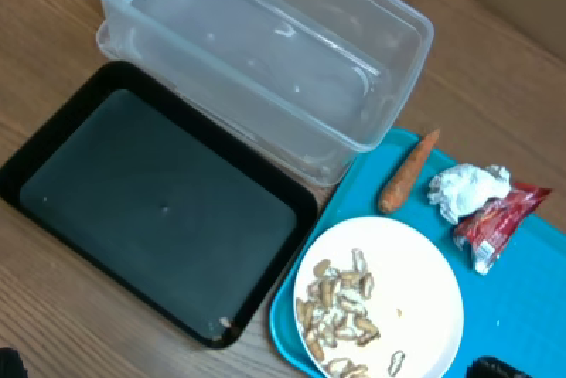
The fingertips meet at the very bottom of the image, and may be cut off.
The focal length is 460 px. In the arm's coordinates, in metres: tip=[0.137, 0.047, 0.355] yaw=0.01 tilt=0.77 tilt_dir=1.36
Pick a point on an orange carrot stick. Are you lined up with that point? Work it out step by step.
Orange carrot stick: pixel (395, 194)
Going straight down, the gripper lands at: (162, 355)
Offset right in the picture ≈ 0.239 m
Offset up in the picture ≈ 0.171 m
Picture right, in the arm's axes = (cos(yaw), sin(yaw)) = (cos(0.01), sin(0.01)) = (1.000, 0.010)
Picture up, in the arm's axes = (-sin(yaw), cos(yaw)) = (-0.010, 1.000)
Move = offset right * picture right + offset up * picture up = 0.239 * (1.000, 0.010) + 0.171 * (-0.010, 1.000) = (0.237, 0.173) m
New position = tip + move = (0.137, 0.047) + (0.237, 0.173) = (0.374, 0.220) m
Distance to move = sqrt(0.237^2 + 0.173^2) = 0.293 m
Lined up (within 0.02 m)? 0.293 >= 0.02, so no
